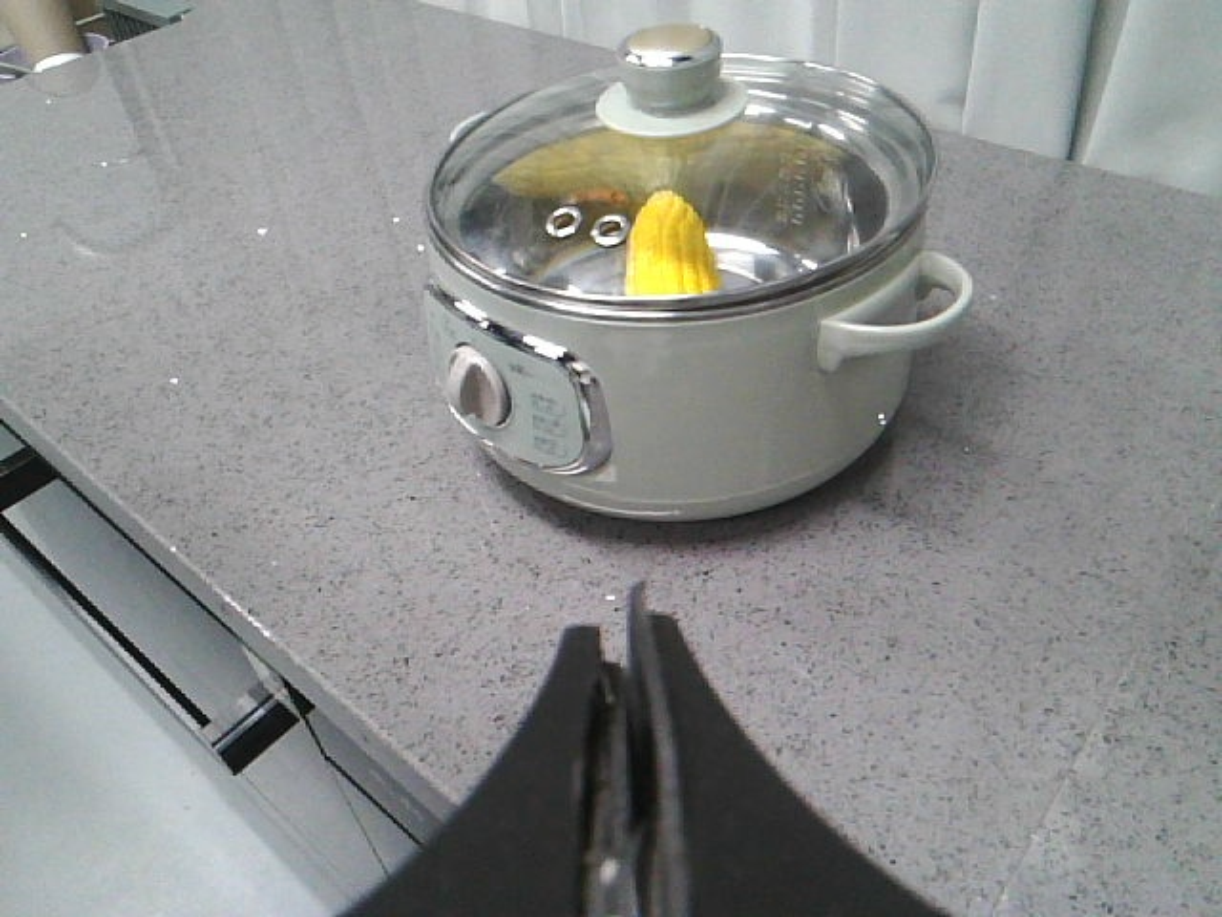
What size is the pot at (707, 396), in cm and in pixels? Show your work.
Physical size ≈ 23.0 cm
Edges: (429, 343), (925, 208)
Size in pixels = sqrt((925 - 429)^2 + (343 - 208)^2) = 514 px
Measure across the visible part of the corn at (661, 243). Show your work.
Physical size ≈ 4.2 cm
Edges: (629, 243), (707, 243)
Size in pixels = 707 - 629 = 78 px
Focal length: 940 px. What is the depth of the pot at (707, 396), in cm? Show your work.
Depth = focal length * physical size / size in pixels = 940 * 23.0 / 514 = 42.1 cm
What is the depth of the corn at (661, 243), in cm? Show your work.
Depth = focal length * physical size / size in pixels = 940 * 4.2 / 78 = 50.6 cm
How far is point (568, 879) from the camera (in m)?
0.065
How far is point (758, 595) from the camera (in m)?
0.430
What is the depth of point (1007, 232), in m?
0.640
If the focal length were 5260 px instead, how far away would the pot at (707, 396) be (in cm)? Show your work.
Depth = focal length * physical size / size in pixels = 5260 * 23.0 / 514 = 235.4 cm
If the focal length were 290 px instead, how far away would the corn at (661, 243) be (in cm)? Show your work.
Depth = focal length * physical size / size in pixels = 290 * 4.2 / 78 = 15.6 cm
